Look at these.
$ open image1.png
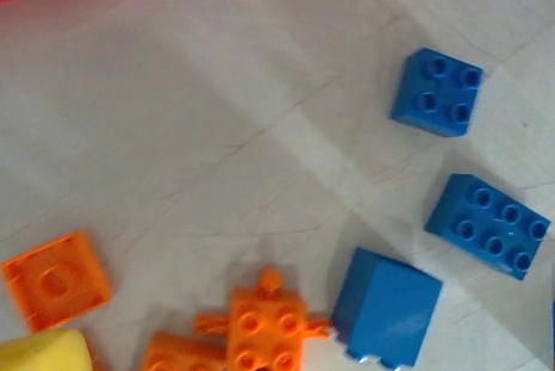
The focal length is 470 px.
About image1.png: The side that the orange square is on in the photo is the left.
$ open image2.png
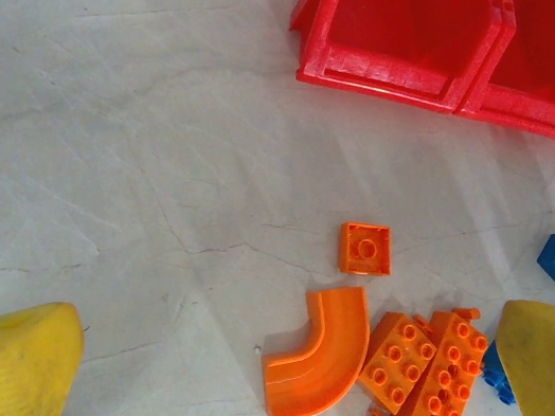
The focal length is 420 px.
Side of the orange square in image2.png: right.
